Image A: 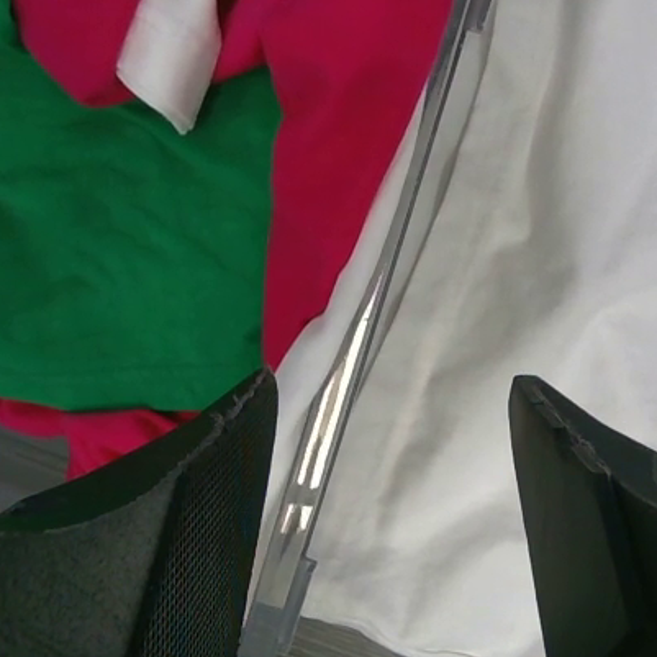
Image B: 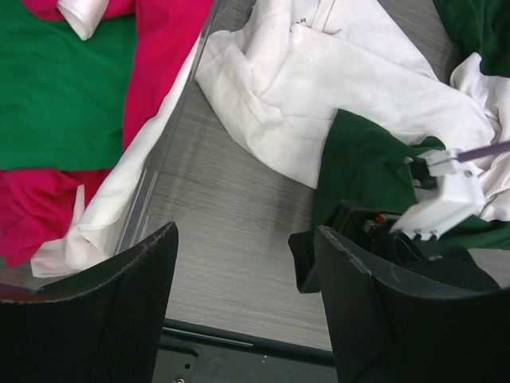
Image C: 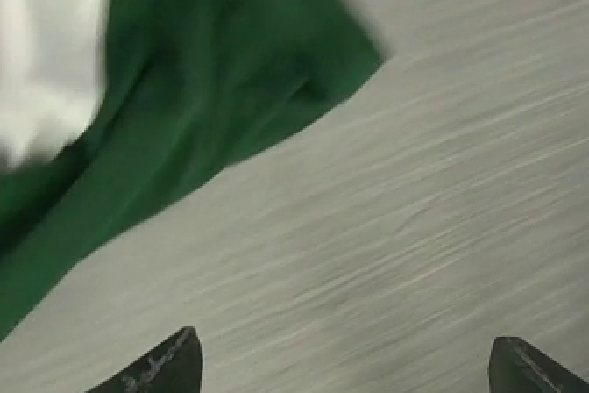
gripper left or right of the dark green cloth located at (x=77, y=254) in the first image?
right
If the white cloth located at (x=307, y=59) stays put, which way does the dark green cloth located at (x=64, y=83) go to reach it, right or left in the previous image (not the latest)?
right
